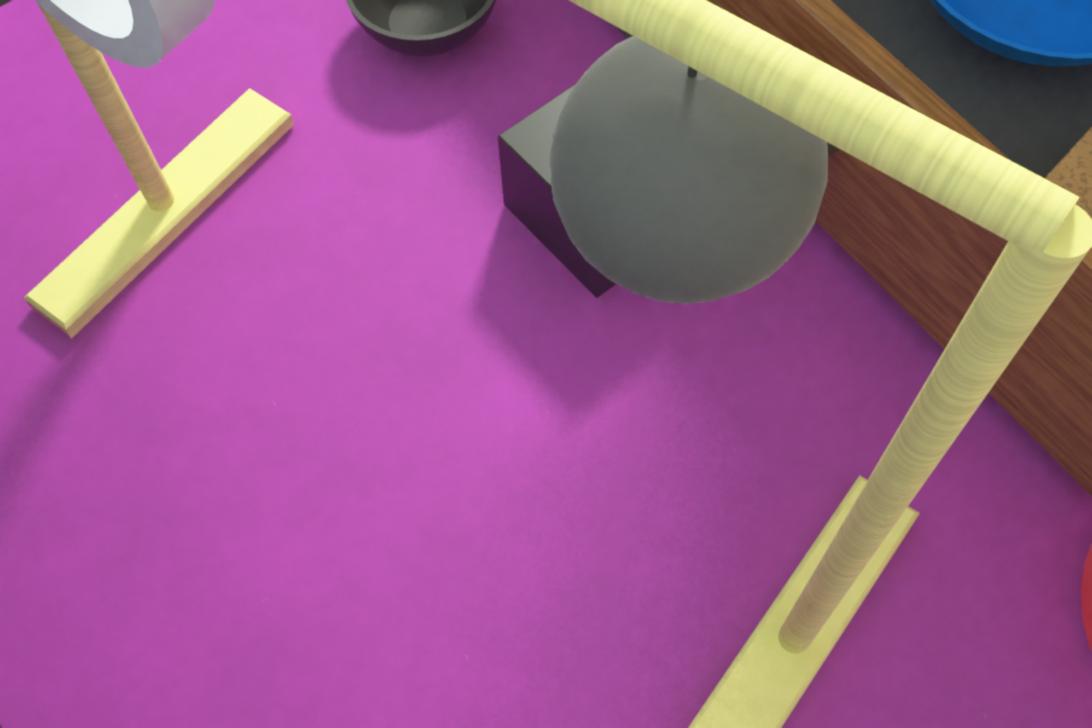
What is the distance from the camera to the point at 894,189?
52.1 cm

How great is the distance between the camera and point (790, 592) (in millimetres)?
511

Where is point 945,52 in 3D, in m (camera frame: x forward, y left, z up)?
(0.636, -0.210, 0.164)

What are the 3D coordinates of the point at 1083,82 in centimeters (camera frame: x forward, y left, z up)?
(62.5, -27.8, 14.6)

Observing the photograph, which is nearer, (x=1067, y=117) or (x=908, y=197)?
(x=908, y=197)

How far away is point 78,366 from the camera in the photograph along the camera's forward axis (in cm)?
58.1

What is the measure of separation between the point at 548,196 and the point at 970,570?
0.252 metres

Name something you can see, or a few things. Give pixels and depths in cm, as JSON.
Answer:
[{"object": "ball", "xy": [680, 178], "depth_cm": 26.1}]

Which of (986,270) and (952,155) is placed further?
(986,270)

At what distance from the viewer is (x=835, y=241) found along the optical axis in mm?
604

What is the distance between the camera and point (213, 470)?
0.555 metres

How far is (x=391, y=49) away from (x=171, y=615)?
313mm

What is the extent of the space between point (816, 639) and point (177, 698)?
269 millimetres

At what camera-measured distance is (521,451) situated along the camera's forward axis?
556mm

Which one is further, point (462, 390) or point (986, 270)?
point (462, 390)

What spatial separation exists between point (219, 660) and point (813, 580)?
25.4cm

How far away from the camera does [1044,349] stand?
1.623 ft

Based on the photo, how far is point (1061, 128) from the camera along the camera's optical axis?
2.009 feet
